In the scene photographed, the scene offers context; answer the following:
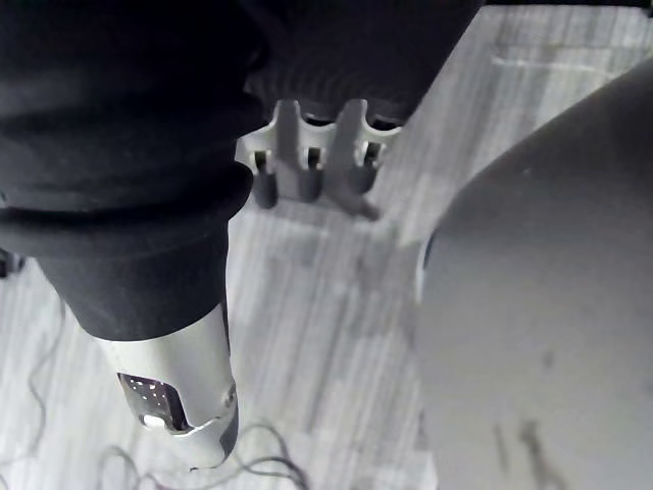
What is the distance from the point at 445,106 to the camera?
0.610 meters

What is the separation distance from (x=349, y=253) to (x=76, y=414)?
102.4cm

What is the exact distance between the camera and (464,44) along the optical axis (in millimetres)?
610

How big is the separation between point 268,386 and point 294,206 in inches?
16.51

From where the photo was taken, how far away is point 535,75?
0.555 m

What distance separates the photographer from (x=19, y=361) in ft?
3.842

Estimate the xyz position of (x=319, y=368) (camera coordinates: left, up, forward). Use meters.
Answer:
(-0.005, -0.242, 0.661)

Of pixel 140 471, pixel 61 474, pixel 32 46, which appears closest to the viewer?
pixel 32 46

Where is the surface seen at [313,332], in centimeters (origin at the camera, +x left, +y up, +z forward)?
(0.8, -16.9, 67.7)

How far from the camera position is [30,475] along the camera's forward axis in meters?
1.055

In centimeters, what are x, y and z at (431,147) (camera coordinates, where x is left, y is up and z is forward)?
(-22.5, 21.4, 61.2)

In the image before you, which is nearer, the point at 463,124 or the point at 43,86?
the point at 43,86

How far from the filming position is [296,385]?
678mm

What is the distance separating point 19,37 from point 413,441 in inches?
27.00

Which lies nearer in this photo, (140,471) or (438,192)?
(438,192)

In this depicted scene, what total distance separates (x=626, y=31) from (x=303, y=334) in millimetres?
806

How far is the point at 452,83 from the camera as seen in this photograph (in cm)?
61.0

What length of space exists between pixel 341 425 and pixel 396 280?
0.316 meters

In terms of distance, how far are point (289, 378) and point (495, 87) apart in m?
0.718

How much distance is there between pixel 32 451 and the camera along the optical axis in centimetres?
106.6

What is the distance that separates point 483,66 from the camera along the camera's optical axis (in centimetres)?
59.1

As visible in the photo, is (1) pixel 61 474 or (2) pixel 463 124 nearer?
(2) pixel 463 124

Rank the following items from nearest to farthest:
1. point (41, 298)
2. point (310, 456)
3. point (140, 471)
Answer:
point (310, 456)
point (140, 471)
point (41, 298)
